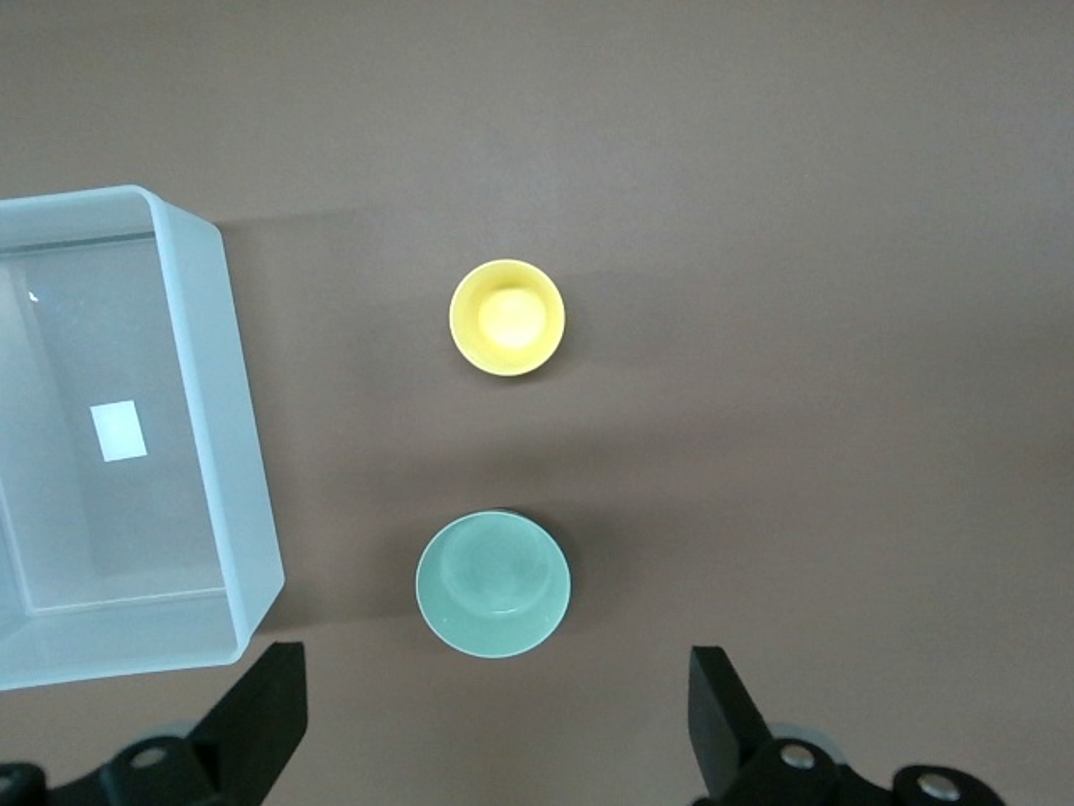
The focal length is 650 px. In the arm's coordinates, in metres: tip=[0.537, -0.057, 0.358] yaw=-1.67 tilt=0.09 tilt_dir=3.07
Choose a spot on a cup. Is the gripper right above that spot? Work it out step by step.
Cup: pixel (507, 318)
Where the gripper would land: (528, 405)
Offset right in the picture ≈ -0.014 m
Offset up in the picture ≈ 0.070 m
Picture right, in the arm's axes = (cos(yaw), sin(yaw)) = (cos(-1.67), sin(-1.67)) = (-0.099, -0.995)
Picture up, in the arm's axes = (-sin(yaw), cos(yaw)) = (0.995, -0.099)
Move = offset right × picture right + offset up × picture up = -0.014 × (-0.099, -0.995) + 0.070 × (0.995, -0.099) = (0.071, 0.007) m
Target = tip + move = (0.537, -0.057) + (0.071, 0.007) = (0.608, -0.050) m
Distance to move = √(0.071² + 0.007²) = 0.071 m
Lined up (within 0.02 m)? 0.071 ≥ 0.02, so no
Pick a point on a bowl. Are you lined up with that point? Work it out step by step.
Bowl: pixel (495, 581)
Where the gripper would land: (528, 405)
Offset right in the picture ≈ -0.031 m
Offset up in the picture ≈ -0.150 m
Picture right, in the arm's axes = (cos(yaw), sin(yaw)) = (cos(-1.67), sin(-1.67)) = (-0.099, -0.995)
Picture up, in the arm's axes = (-sin(yaw), cos(yaw)) = (0.995, -0.099)
Move = offset right × picture right + offset up × picture up = -0.031 × (-0.099, -0.995) + (-0.150) × (0.995, -0.099) = (-0.146, 0.046) m
Target = tip + move = (0.537, -0.057) + (-0.146, 0.046) = (0.391, -0.011) m
Distance to move = √((-0.146)² + 0.046²) = 0.153 m
Lined up (within 0.02 m)? 0.153 ≥ 0.02, so no
